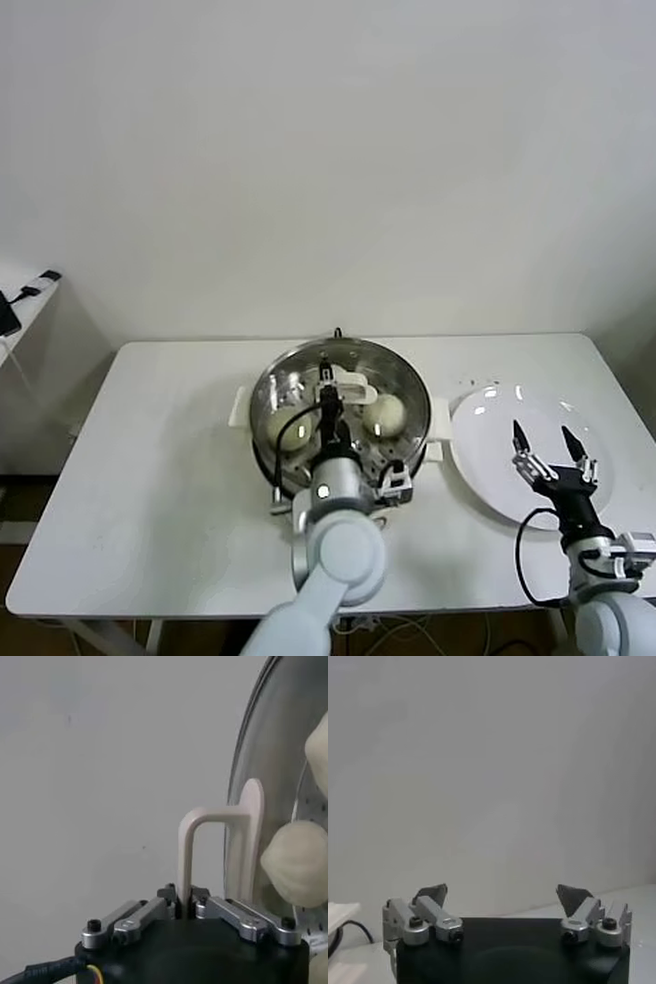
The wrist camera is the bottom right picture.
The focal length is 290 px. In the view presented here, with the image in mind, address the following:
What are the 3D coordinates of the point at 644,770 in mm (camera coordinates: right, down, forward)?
(317, -103, 610)

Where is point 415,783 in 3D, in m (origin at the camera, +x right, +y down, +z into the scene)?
(-0.161, -0.075, 0.606)

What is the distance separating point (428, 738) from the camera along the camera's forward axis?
1.965 feet

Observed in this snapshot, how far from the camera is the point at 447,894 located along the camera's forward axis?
2.045ft

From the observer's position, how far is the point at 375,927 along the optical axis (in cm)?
62.7

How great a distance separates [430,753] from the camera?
1.973 ft

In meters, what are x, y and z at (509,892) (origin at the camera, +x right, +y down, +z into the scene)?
(0.037, 0.155, 0.625)

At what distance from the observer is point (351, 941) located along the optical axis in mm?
634

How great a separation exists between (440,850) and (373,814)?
15.9 centimetres

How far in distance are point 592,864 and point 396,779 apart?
0.451 m

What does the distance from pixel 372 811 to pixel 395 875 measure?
0.144m

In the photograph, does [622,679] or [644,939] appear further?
[622,679]

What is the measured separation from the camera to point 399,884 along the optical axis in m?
0.622

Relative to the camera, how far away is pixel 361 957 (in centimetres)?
58.3

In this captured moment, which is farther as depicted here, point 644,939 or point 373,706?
point 373,706

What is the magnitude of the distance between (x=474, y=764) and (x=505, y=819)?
0.428ft

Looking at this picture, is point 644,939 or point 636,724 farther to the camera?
point 636,724

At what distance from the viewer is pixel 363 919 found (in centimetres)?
62.7

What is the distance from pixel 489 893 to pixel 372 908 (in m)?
0.256

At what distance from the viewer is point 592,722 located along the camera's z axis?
59.6 cm
